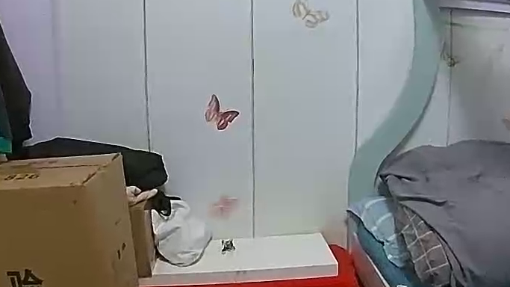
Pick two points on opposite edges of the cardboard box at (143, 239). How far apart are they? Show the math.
Real size ~ 25.5 cm
Edges: (140, 203), (147, 276)
Size in pixels = sqrt((147 - 140)**2 + (276 - 203)**2) = 73 px
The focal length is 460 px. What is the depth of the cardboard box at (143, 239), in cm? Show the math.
Depth = focal length * real size / size in pixels = 460 * 25.5 / 73 = 160.7 cm
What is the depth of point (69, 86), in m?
1.667
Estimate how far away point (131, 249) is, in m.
1.400
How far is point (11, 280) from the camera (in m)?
1.098
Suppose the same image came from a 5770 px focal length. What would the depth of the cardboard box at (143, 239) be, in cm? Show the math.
Depth = focal length * real size / size in pixels = 5770 * 25.5 / 73 = 2015.5 cm
